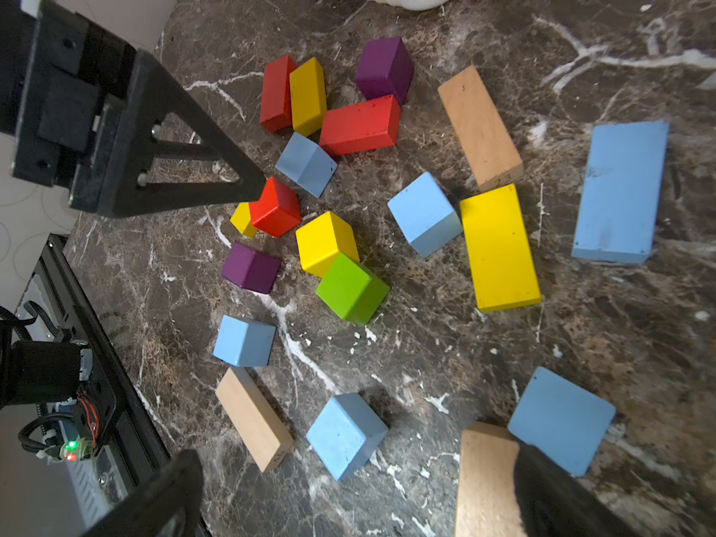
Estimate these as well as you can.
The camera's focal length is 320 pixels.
> Measure the blue cube at (620, 200) to the brick at (360, 127), straight line.
Somewhere around 164 mm.
> The length of the blue cube at (620, 200) is what?
It comes to about 63 mm.
> Is the brick at (360, 127) nearer to the camera than the blue cube at (620, 200), or the other way round?
The blue cube is closer.
> Need to know how long the brick at (360, 127) is before moving on.
Roughly 63 mm at its longest.
